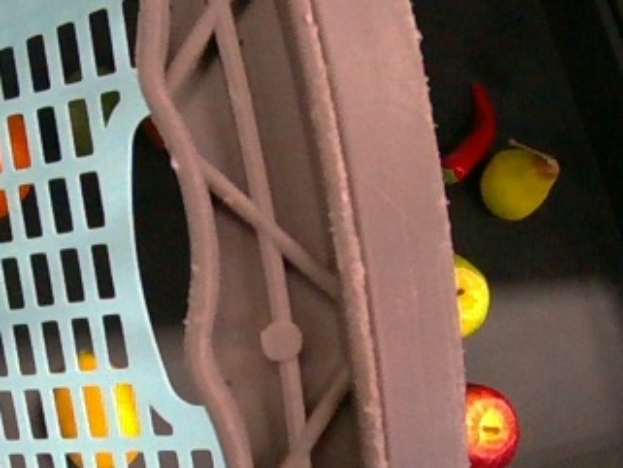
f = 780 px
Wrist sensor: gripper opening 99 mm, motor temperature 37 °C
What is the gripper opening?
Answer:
The gripper opening is 99 mm.
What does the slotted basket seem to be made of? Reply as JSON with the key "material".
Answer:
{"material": "plastic"}
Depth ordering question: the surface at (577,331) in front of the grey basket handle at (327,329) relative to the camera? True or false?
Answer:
false
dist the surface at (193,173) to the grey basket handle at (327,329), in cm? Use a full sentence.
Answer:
As the crow flies, the surface at (193,173) to the grey basket handle at (327,329) is 1.8 cm.
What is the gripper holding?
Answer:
No gripper fingers are clearly in view, so I can't tell whether it is holding anything.
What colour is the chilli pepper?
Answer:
Bright red, with a green stem
